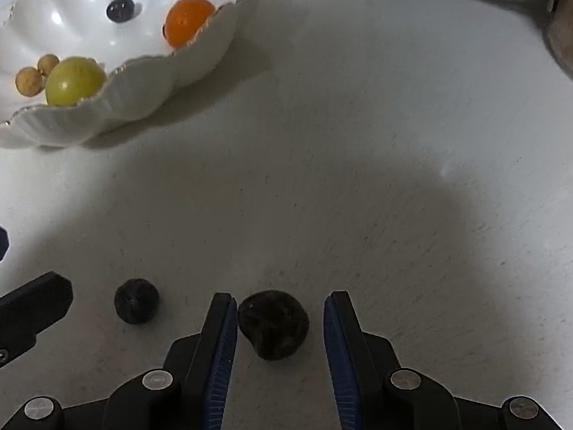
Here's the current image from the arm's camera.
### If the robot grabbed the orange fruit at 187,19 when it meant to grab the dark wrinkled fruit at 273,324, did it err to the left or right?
left

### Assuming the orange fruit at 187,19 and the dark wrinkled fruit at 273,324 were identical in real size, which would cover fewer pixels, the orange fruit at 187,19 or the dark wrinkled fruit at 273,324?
the orange fruit

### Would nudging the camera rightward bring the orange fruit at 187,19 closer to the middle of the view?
no

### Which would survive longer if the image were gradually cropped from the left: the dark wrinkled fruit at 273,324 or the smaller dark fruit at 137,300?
the dark wrinkled fruit

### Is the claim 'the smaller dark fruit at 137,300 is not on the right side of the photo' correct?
yes

